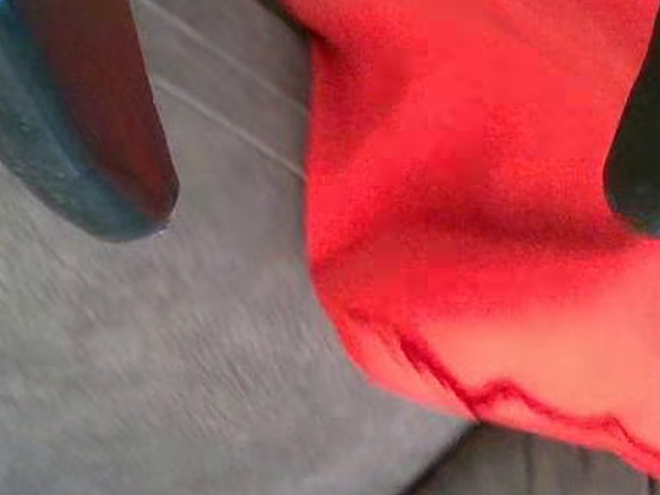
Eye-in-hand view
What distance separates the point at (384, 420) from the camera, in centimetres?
33.8 cm

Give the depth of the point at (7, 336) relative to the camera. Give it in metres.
0.247 m

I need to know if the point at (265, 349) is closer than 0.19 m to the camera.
No

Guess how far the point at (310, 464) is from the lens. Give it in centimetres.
33.4 cm

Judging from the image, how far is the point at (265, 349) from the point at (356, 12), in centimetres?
16.9 cm

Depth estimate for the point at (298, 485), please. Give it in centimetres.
34.1 cm

